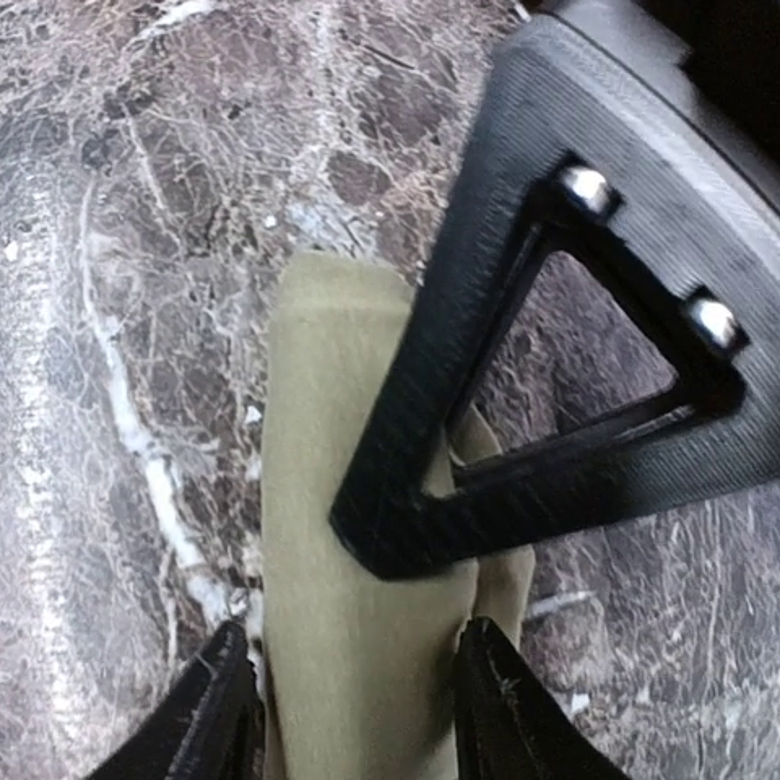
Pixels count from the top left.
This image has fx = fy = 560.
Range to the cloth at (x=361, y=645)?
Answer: 8.1 cm
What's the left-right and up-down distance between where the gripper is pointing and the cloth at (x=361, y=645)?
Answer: right 0.1 cm and up 1.6 cm
